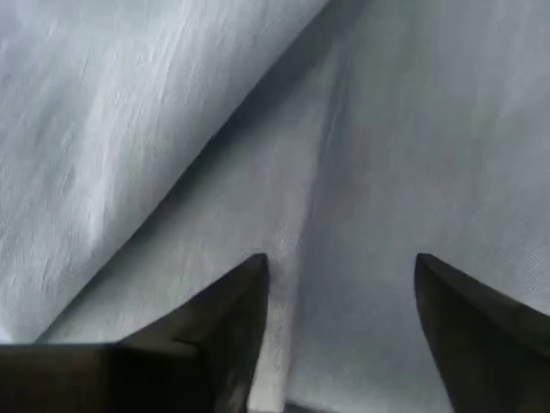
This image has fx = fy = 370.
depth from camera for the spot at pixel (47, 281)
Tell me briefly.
It's roughly 12.3 centimeters from the lens.
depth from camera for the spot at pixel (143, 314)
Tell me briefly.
It's roughly 12.6 centimeters from the lens.
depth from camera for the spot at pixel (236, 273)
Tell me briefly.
It's roughly 8.9 centimeters from the lens.
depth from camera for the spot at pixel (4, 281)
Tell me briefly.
It's roughly 12.3 centimeters from the lens.
